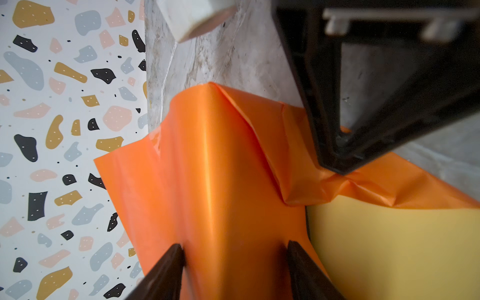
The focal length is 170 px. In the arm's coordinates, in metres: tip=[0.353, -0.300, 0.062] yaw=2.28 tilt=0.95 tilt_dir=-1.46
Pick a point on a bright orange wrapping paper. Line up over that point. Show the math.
Bright orange wrapping paper: at (202, 184)
Spot straight below the gripper: (237, 251)
Offset right in the image ~ 0.016 m, after correcting for the viewing angle (in raw pixels, the point is left of the landing spot)
Offset up in the image ~ 0.040 m
Image right, in the arm's axes = (cos(yaw), sin(yaw)) = (cos(2.28), sin(2.28)) = (-0.651, 0.759)
Image up, in the arm's axes = (-sin(yaw), cos(yaw)) = (-0.759, -0.651)
Move = offset right * image right + offset up * image up = 0.016 * (-0.651, 0.759) + 0.040 * (-0.759, -0.651) = (-0.041, -0.014) m
Target = tip + move = (0.353, -0.300) + (-0.041, -0.014) = (0.312, -0.314) m
Length of the move = sqrt((-0.041)**2 + (-0.014)**2) = 0.043 m
Already lined up (within 0.02 m)? 0.043 >= 0.02, so no
